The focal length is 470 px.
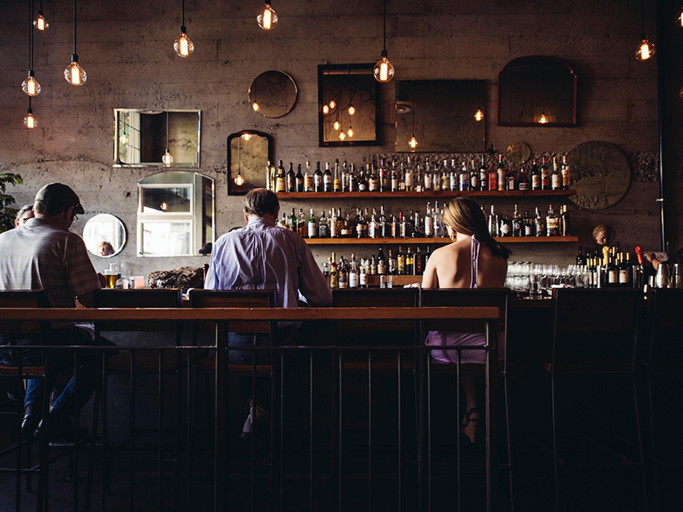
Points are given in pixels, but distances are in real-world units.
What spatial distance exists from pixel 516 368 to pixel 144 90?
4855 mm

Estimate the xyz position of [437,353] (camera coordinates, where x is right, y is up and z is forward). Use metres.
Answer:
(0.49, -0.50, 2.37)

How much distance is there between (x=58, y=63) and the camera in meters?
5.29

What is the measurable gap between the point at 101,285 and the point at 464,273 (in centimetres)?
250

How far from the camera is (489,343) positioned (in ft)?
4.94

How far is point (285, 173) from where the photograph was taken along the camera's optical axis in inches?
197

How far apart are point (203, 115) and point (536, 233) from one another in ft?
12.4

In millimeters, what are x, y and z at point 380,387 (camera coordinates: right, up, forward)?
(225, -763, 2691)

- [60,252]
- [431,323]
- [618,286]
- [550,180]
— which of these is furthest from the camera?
[550,180]

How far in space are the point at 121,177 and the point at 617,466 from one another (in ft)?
17.1

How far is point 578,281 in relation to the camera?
3.36m

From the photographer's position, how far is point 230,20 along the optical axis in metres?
5.16

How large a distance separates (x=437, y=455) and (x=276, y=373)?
37.9 inches

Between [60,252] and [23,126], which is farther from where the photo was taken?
[23,126]

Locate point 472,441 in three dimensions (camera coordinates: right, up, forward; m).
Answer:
(0.65, -0.92, 2.29)

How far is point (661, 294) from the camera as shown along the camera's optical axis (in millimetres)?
2106

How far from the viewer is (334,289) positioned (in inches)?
83.3

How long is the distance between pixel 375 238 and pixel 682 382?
277 cm

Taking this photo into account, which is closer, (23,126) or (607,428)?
(607,428)

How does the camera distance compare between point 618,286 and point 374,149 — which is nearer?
point 618,286

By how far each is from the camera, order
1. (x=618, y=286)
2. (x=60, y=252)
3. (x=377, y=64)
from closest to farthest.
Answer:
(x=60, y=252)
(x=377, y=64)
(x=618, y=286)

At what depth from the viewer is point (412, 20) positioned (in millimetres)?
5067

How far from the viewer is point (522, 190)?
15.2 feet
